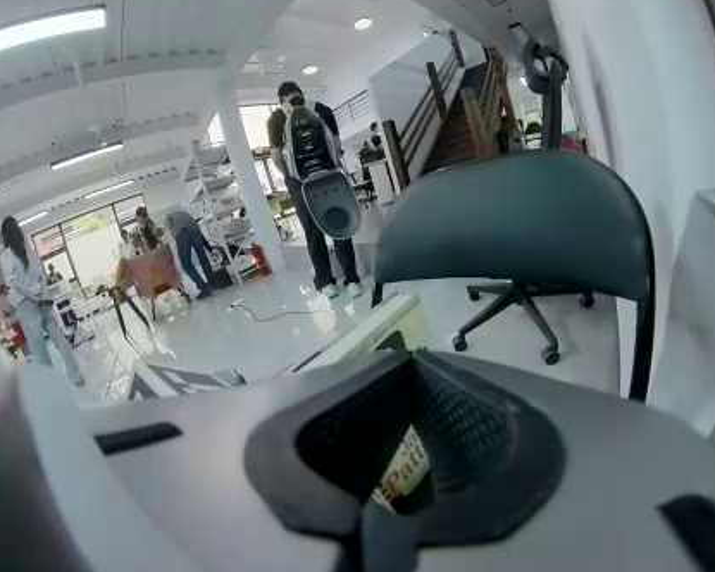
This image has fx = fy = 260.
the surface at (586, 12) depth estimate:
23 centimetres
range offset the surface at (204, 290) behind the surface at (540, 362):
263 centimetres
the surface at (307, 135) range from camera:
144 centimetres
depth of the surface at (385, 173):
381 centimetres
